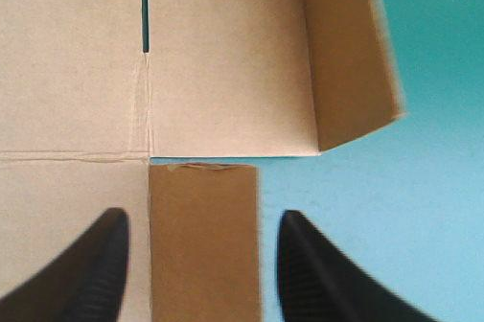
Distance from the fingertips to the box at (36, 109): 15.3 cm.
